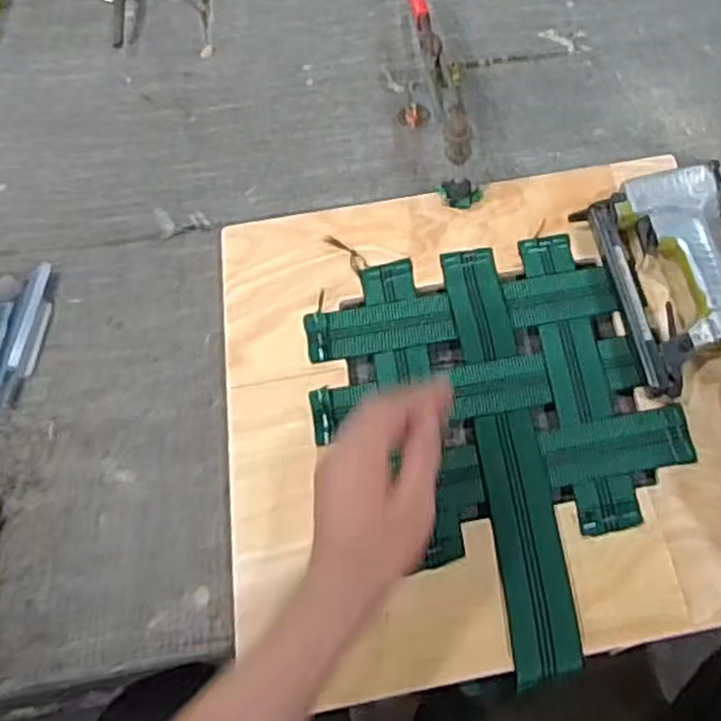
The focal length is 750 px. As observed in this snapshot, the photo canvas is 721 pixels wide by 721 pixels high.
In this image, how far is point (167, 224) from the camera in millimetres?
742

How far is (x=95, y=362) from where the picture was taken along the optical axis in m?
0.705

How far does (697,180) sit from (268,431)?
42.4cm

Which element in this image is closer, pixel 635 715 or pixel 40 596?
pixel 40 596

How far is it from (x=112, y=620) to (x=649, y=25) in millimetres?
760

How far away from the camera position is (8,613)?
0.640 m

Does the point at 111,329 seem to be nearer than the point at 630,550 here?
No

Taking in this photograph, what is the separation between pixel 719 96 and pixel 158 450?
0.635 m

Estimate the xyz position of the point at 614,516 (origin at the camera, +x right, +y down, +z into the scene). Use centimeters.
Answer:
(19.3, 11.1, 56.1)

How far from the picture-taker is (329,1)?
0.846 m

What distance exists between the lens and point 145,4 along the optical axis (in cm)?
87.4

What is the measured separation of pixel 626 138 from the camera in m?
0.699

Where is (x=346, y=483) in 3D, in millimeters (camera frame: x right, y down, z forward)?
(-3, 71, 499)

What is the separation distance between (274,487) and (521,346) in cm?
22.5

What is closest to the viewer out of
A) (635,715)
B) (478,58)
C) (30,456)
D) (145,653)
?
(145,653)

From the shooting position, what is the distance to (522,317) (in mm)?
635

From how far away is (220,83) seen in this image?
0.818 meters

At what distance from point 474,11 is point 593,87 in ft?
0.599

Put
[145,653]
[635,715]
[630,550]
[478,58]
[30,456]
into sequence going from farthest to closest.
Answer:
1. [635,715]
2. [478,58]
3. [30,456]
4. [145,653]
5. [630,550]

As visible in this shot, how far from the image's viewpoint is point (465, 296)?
0.649 m

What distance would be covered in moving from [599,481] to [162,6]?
0.723 metres

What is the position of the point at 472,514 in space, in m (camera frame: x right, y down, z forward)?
(0.092, 0.112, 0.598)

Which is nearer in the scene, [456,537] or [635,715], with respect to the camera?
[456,537]
